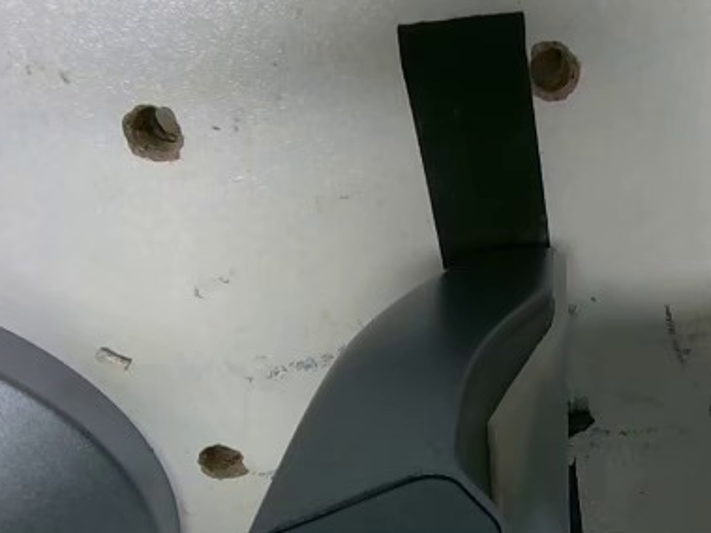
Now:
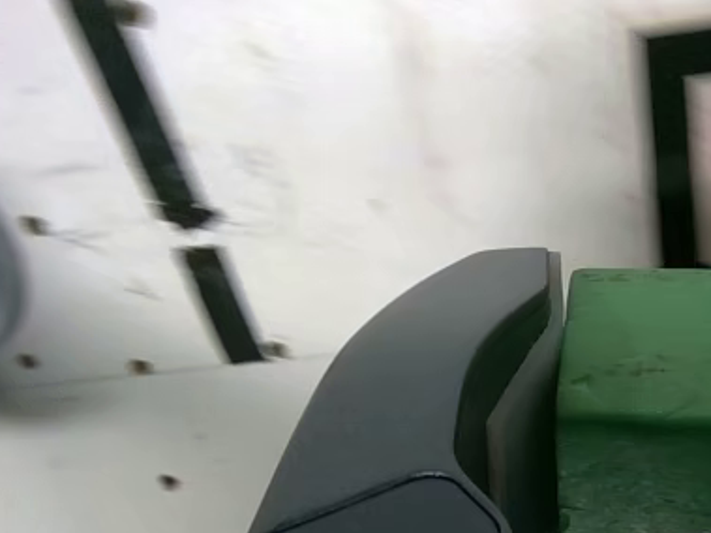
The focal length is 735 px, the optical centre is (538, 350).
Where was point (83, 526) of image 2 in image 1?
out of view
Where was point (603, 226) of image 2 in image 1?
out of view
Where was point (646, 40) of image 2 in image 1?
out of view
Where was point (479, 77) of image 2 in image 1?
out of view
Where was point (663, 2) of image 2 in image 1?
out of view
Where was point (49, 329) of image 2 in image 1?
out of view
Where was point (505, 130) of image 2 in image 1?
out of view
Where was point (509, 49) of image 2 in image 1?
out of view
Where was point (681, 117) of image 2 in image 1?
out of view
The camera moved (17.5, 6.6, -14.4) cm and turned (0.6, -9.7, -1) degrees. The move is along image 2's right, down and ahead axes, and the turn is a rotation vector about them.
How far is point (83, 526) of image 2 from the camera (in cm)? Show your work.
Same point in image 1: out of view, so can't triangulate
Depth by eye: about 37.6 cm
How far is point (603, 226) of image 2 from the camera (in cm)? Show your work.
Same point in image 1: out of view, so can't triangulate
Depth by eye: about 27.8 cm
